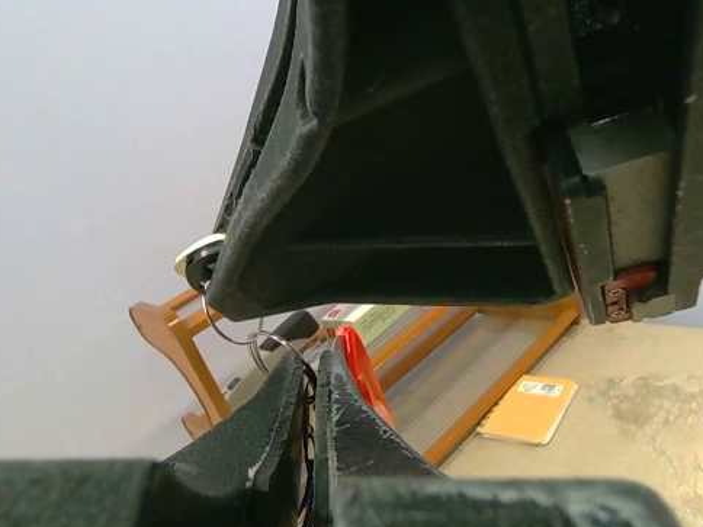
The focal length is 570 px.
(1) Okay, how far behind pixel (546, 90) does pixel (253, 431) sit, in centimeters?
Solution: 3
(2) How far does the camera sit from pixel (353, 235), in centimeters?
Solution: 11
(3) Pixel (366, 272) vs pixel (64, 241), which is nearer the lens?
Solution: pixel (366, 272)
(4) What's the camera depth reading for pixel (157, 198), in centimeters?
Solution: 63
(5) What's the distance from my viewpoint to pixel (83, 183), in centimeters?
Solution: 59
